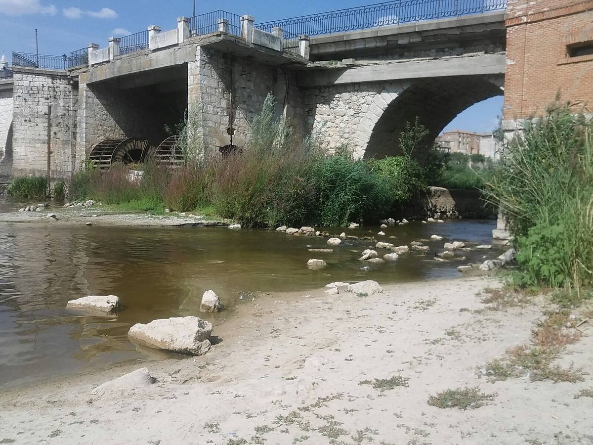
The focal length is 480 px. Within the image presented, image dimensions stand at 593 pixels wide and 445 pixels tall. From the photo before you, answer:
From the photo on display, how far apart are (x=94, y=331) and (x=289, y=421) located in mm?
2487

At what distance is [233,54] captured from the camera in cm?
1659

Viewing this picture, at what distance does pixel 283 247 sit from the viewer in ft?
30.6

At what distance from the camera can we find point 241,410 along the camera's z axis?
251 centimetres

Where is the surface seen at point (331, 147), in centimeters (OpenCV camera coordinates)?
(135, -292, 1864)

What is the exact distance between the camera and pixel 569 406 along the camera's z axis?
7.67 feet

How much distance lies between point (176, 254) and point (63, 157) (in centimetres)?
1775

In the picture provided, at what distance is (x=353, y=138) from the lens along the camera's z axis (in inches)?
711

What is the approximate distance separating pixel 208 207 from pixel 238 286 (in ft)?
24.1

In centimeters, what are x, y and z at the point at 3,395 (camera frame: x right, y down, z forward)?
(-177, 104, 290)

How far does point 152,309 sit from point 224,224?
23.8 ft

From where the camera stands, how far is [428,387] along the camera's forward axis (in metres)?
2.69

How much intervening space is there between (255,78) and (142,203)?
6425 mm

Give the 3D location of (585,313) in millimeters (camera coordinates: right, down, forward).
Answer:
(2188, 687, 3645)

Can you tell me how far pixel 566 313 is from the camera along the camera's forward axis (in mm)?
3740

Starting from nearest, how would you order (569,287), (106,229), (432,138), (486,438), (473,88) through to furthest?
1. (486,438)
2. (569,287)
3. (106,229)
4. (473,88)
5. (432,138)

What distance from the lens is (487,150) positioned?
61406 millimetres

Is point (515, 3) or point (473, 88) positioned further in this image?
point (473, 88)

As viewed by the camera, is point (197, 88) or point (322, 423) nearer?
point (322, 423)

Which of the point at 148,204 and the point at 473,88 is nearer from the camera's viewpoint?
the point at 148,204

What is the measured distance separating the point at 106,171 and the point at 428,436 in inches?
650

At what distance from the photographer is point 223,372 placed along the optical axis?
3.20 meters

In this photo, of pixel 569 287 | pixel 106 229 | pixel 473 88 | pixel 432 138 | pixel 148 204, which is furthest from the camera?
pixel 432 138
